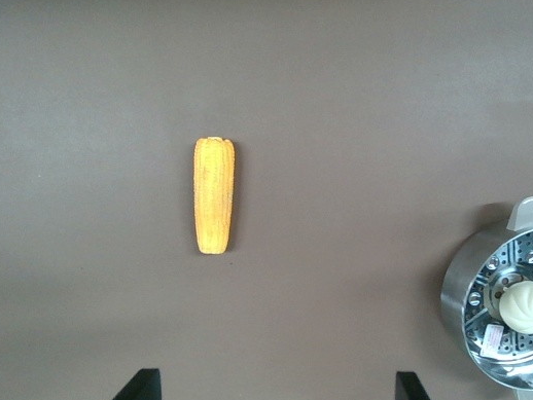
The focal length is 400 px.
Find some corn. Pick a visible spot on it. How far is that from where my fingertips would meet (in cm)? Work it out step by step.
Where the fingertips would meet: pixel (281, 380), depth ≈ 16.4 cm
Corn: pixel (215, 151), depth ≈ 49.6 cm
Forward = object depth - fingertip depth = 49.6 - 16.4 = 33.2 cm
Right of the fingertips ≈ -10.5 cm
Down from the fingertips ≈ -16.5 cm
Total distance = √(forward² + right² + down²) = √(33.2² + (-10.5)² + (-16.5)²) = 38.5 cm
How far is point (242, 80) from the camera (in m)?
0.53
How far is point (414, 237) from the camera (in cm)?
58.7
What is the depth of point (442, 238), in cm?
59.1
